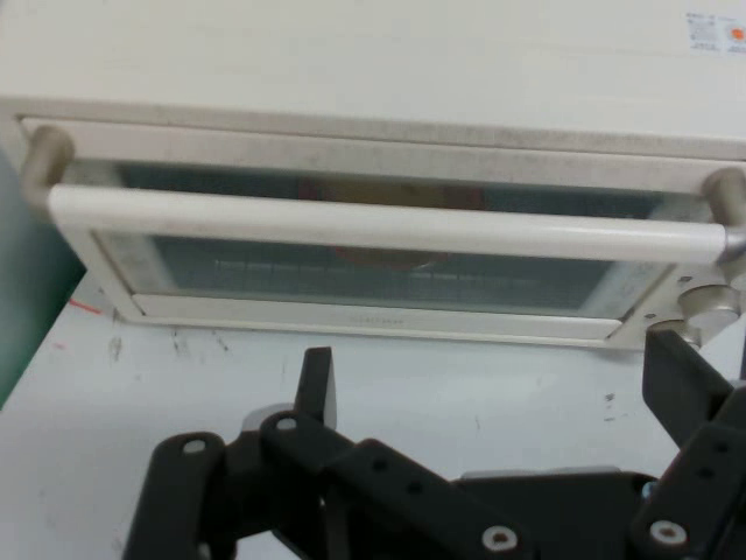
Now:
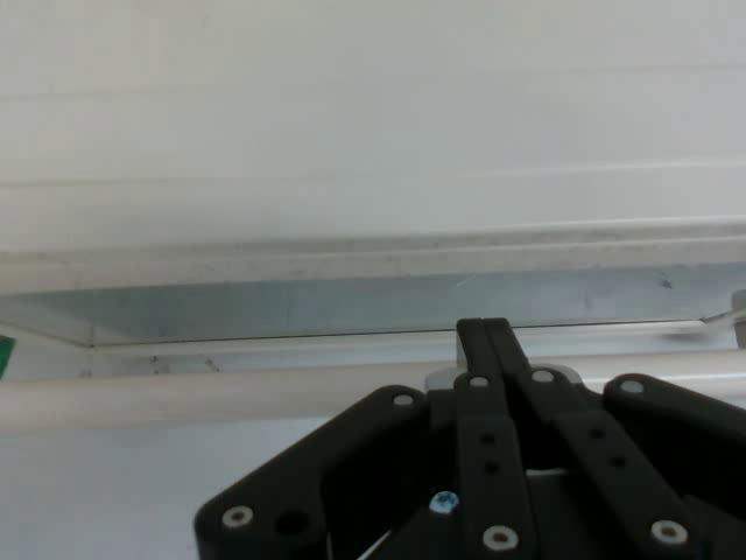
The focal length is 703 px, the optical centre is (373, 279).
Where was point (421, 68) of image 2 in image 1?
[418, 37]
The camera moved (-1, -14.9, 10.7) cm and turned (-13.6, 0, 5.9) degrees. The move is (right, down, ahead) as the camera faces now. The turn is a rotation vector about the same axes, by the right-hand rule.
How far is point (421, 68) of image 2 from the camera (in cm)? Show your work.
Same point in image 1: (418, 37)
Lens distortion: small
Corrected for the turn = (418, 37) rotated by (13.6, 0, -5.9) degrees = (386, -174)
Parallax in y = -174 - 68 = -242 px
Pixels from centre = -174 - 279 = -453 px
Depth = (focal length * move down - pixels from centre * move ahead) / parallax = (703 * (-14.9) - (-453) * 10.7) / (-242) = (-10474.7 - (-4847.1)) / (-242) = -5627.6 / (-242) = 23.3 cm
